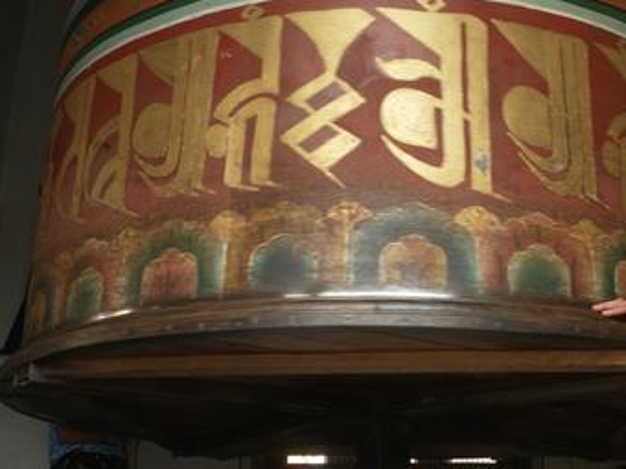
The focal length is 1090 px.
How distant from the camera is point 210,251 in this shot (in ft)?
10.7

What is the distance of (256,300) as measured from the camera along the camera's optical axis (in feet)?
10.2

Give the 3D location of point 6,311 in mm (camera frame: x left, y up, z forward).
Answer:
(1949, -492, 7113)

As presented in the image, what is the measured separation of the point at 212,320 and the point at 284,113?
0.69m

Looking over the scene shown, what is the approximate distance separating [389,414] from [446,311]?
1.53 m

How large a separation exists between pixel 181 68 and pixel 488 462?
3918 mm

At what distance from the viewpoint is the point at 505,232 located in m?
3.16

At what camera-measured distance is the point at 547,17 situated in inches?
136

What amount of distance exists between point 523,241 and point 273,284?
74 centimetres

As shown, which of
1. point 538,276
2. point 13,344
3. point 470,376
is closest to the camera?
point 538,276

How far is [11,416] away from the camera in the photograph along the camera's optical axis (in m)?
6.89

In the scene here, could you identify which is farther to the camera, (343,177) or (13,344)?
(13,344)

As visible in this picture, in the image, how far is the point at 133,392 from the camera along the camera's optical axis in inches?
160

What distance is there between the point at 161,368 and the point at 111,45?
1.22m

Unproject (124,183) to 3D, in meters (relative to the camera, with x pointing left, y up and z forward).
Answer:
(0.61, 0.17, 3.61)

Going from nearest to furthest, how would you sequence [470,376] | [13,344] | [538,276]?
[538,276], [470,376], [13,344]

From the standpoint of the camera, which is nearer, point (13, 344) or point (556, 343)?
point (556, 343)

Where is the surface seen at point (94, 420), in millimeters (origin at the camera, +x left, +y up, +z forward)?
(925, -790, 4726)

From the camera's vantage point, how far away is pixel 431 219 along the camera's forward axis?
315 cm

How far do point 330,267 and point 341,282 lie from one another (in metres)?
0.06

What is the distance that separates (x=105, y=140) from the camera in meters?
3.77

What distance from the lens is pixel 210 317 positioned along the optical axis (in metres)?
3.11
